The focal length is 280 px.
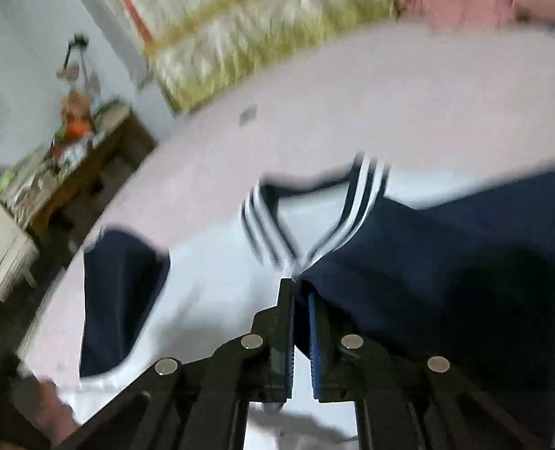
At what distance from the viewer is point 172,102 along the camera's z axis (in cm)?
119.7

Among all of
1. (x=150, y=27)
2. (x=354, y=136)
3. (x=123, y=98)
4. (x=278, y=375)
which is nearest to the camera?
(x=278, y=375)

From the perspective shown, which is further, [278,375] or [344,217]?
[344,217]

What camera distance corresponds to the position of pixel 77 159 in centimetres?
120.9

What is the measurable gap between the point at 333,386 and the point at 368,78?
60.1cm

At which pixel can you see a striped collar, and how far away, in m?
[363, 199], 0.287 m

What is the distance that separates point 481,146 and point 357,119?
0.715 feet

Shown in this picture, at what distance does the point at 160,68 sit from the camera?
1.071m

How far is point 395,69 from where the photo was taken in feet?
1.580

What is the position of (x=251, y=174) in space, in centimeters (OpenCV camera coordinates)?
(-4.6, -8.7, 48.0)

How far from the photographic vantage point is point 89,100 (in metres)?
1.381

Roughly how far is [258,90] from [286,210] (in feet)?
2.232

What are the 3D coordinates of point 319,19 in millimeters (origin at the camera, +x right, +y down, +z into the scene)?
(151, -822, 887)

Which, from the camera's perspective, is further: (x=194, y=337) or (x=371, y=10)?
(x=371, y=10)

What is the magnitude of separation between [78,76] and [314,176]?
1.850 meters

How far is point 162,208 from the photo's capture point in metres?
0.614

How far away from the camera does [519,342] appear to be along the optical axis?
111mm

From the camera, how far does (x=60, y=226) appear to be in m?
1.257
